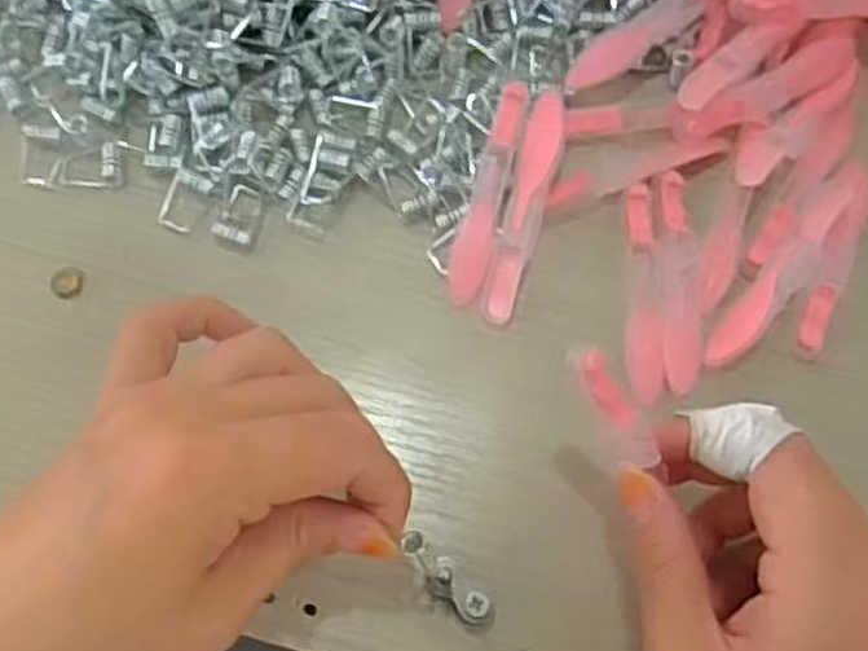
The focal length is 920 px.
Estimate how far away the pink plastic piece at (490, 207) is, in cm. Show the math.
Opposite edges: (514, 83), (458, 305)
Real size ≈ 7.9 cm
Size in pixels = √((514 − 458)² + (305 − 83)²) = 229 px
Depth = focal length × real size ÷ size in pixels = 920 × 7.9 ÷ 229 = 31.7 cm
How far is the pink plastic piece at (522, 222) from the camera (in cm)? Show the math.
Opposite edges: (556, 90), (497, 324)
Real size ≈ 8.3 cm
Size in pixels = √((556 − 497)² + (324 − 90)²) = 241 px
Depth = focal length × real size ÷ size in pixels = 920 × 8.3 ÷ 241 = 31.7 cm
